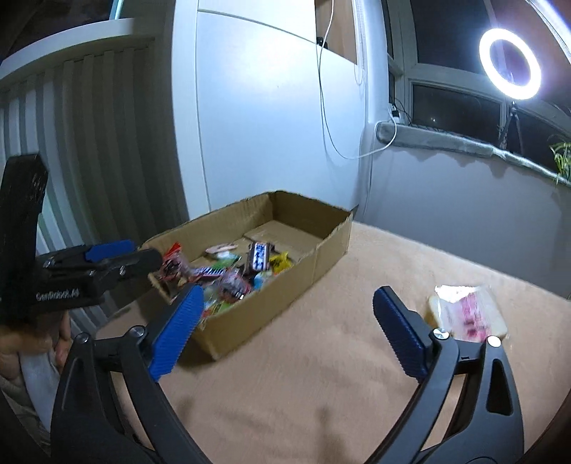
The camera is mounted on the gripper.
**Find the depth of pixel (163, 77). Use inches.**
around 8.4 in

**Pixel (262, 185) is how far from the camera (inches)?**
around 16.0 in

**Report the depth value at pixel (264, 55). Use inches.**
around 11.8 in

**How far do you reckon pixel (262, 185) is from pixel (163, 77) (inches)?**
around 10.3 in

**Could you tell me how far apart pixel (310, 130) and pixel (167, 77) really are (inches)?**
around 13.2 in

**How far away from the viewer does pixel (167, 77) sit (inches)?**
around 8.0 in

